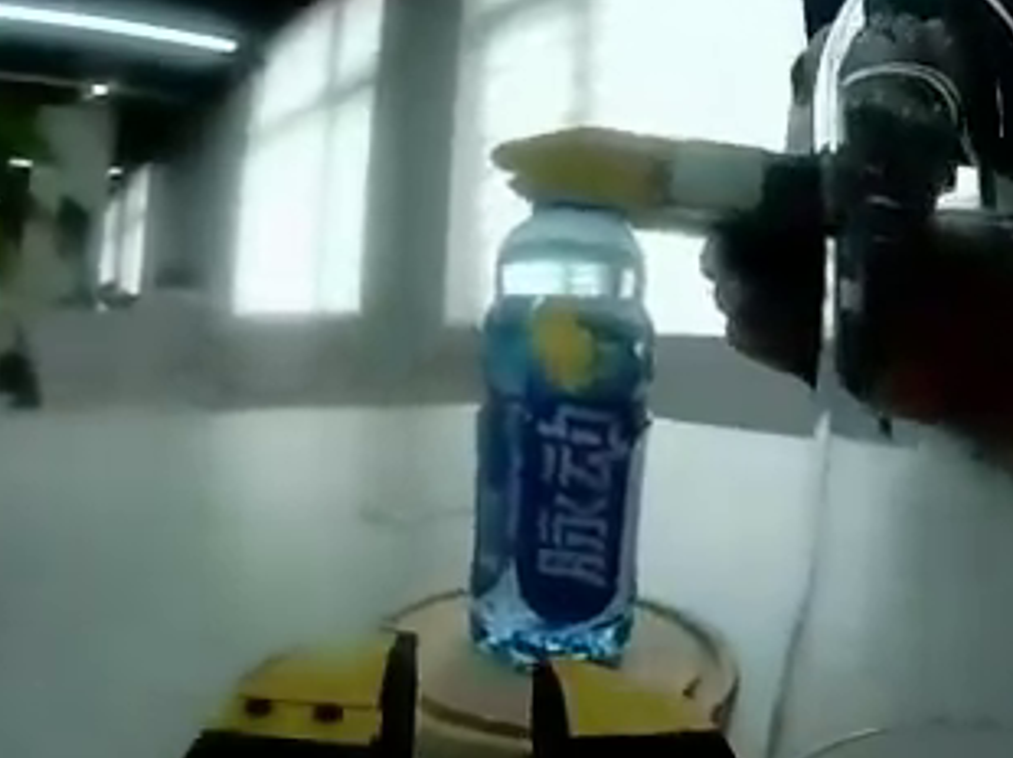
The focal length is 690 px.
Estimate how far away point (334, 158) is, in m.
3.183
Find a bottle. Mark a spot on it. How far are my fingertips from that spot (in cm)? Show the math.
Where the fingertips would meet: at (474, 611), depth ≈ 12.4 cm
Bottle: at (563, 331), depth ≈ 24.9 cm
Ahead = object depth - fingertip depth = 24.9 - 12.4 = 12.5 cm
Right of the fingertips ≈ 3.0 cm
Down from the fingertips ≈ -5.5 cm
Total distance = sqrt(ahead^2 + right^2 + down^2) = sqrt(12.5^2 + 3.0^2 + (-5.5)^2) = 14.0 cm
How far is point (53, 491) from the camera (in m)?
0.504
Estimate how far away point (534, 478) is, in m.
0.251
